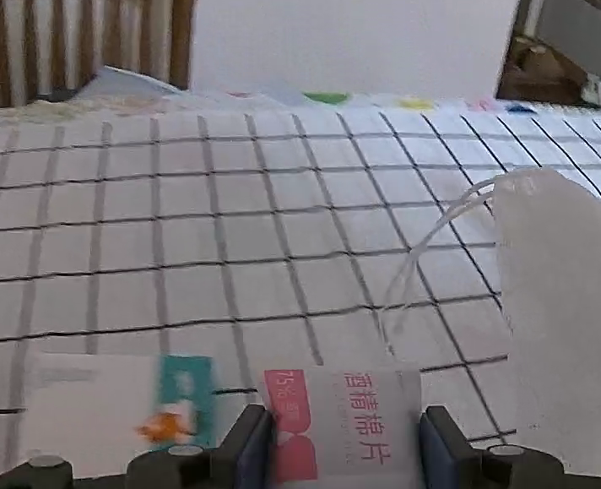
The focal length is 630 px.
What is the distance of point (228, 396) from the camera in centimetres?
28.9

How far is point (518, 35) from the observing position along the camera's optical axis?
281.4 cm

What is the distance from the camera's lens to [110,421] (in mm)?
245

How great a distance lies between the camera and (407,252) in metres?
0.387

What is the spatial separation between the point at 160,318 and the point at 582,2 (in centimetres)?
282.3

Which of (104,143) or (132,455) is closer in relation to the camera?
(132,455)

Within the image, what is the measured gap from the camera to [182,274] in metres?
0.354

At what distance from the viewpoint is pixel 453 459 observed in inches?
4.18

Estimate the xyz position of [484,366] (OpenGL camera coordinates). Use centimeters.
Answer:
(9.6, -6.3, -31.5)

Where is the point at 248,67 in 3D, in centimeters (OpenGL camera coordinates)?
(-10.4, 34.6, -120.9)

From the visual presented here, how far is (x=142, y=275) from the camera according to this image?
350 mm

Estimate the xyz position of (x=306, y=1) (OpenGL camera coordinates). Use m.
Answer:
(0.007, 0.465, -1.150)

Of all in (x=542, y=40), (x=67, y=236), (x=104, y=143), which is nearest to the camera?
(x=67, y=236)

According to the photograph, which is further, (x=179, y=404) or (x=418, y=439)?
(x=179, y=404)

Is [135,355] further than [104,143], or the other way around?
[104,143]

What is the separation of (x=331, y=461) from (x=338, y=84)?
121.6cm

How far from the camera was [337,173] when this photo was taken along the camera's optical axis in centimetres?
44.8

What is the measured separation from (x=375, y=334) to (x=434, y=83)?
3.660 ft

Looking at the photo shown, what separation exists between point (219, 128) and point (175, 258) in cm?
15.4

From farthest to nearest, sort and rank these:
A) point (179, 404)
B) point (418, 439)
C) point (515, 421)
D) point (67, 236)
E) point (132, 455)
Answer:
1. point (67, 236)
2. point (515, 421)
3. point (179, 404)
4. point (132, 455)
5. point (418, 439)

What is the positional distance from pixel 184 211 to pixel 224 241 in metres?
0.039

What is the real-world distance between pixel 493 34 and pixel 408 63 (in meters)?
0.210

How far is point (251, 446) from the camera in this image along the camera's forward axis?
11.8 cm
